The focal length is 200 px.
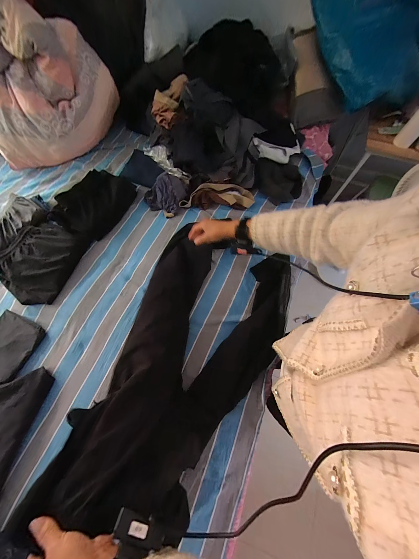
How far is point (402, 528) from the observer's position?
147mm

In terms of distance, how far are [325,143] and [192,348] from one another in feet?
3.666

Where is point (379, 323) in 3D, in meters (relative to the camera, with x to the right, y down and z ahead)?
(0.197, 0.051, 0.231)

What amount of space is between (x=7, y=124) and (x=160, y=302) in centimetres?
92.9

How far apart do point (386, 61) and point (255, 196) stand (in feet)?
2.609

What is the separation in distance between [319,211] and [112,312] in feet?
2.209

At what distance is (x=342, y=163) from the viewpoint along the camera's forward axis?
4.647 feet

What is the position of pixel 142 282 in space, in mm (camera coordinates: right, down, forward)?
(-243, 12, 730)

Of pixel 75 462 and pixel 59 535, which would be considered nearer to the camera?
pixel 59 535

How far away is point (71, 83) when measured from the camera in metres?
0.755

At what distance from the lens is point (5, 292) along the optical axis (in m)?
0.712

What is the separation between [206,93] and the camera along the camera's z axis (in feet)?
2.492

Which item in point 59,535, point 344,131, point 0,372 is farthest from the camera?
point 344,131

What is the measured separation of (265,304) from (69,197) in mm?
804

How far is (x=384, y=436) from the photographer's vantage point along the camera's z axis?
16.9cm

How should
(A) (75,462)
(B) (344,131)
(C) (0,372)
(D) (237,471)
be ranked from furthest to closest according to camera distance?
(B) (344,131), (C) (0,372), (D) (237,471), (A) (75,462)

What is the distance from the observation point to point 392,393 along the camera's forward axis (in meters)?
0.172

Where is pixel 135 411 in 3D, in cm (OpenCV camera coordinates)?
(-16.9, 30.1, 45.5)

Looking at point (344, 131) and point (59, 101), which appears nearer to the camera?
point (59, 101)

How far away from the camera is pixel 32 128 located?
78.1 centimetres

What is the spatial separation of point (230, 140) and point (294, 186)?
0.333m

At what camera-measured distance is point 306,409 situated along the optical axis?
0.310m

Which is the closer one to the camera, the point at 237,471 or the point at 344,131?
the point at 237,471
